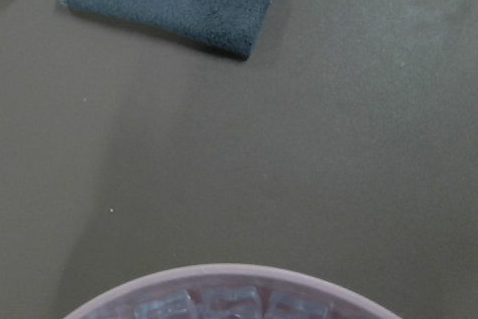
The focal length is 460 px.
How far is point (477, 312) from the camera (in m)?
0.239
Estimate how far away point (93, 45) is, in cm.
28.3
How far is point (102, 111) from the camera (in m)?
0.278
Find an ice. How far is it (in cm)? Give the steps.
Location: (230, 309)
Edge pixels: (203, 315), (261, 313)
Size in pixels = √((261 - 203)² + (315 - 313)²) = 58 px
True size ≈ 2.5 cm
Distance from the camera = focal length · true size / size in pixels = 460 · 2.5 / 58 = 19.8 cm
